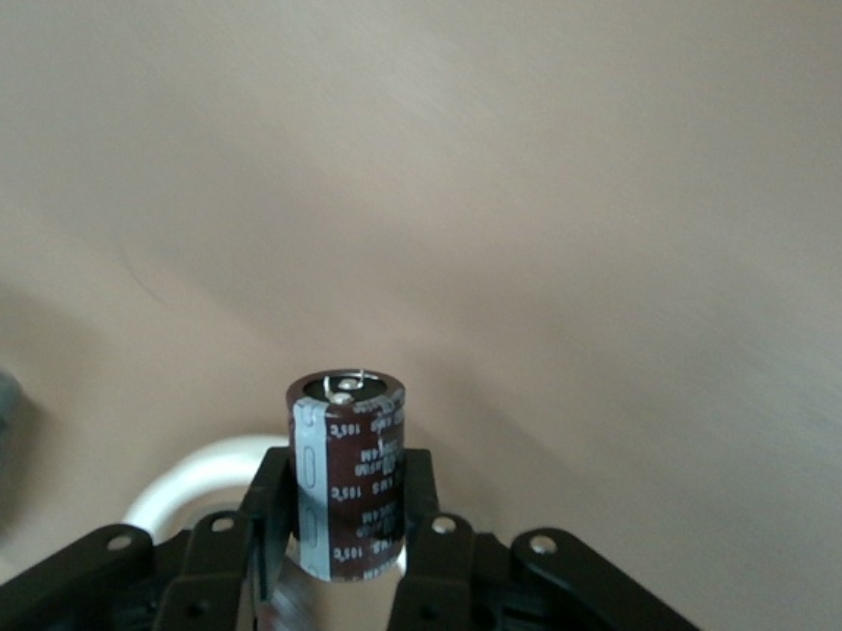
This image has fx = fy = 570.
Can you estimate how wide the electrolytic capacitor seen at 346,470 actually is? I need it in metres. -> Maybe 0.027m.
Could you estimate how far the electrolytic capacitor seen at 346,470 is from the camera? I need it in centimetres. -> Close to 13.3cm.
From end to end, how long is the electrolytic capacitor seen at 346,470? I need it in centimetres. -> It's about 5.2cm long.
